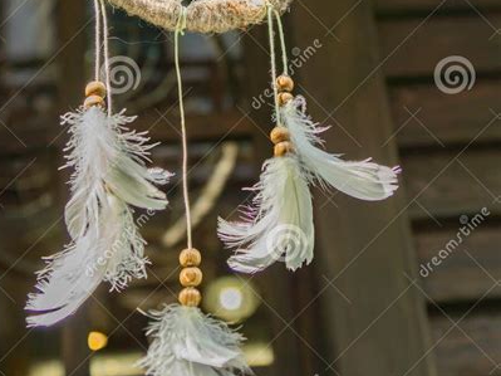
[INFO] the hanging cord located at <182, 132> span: 94 mm.
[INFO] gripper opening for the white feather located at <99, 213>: 27 mm.
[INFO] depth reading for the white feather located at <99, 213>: 503 mm.
